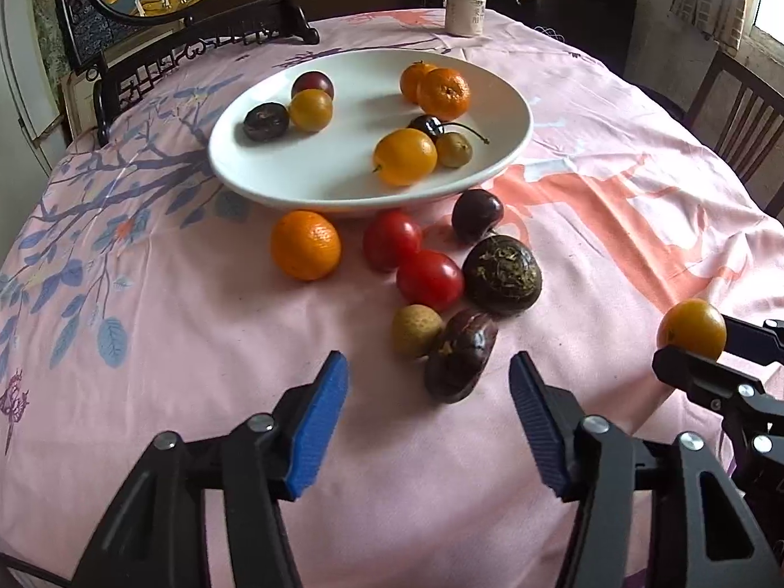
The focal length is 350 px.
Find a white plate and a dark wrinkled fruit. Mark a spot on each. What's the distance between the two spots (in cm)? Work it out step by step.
White plate: at (322, 171), depth ~ 22.9 cm
Dark wrinkled fruit: at (454, 369), depth ~ 12.1 cm
Offset across the image ~ 13.3 cm
Depth offset = 22.9 - 12.1 = 10.8 cm
Distance = sqrt(offset across the image**2 + depth offset**2) = sqrt(13.3**2 + 10.8**2) = 17.1 cm
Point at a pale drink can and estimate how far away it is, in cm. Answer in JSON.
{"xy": [466, 1], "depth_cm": 42.5}
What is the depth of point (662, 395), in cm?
13.8
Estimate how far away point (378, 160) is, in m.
0.20
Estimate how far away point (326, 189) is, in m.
0.22
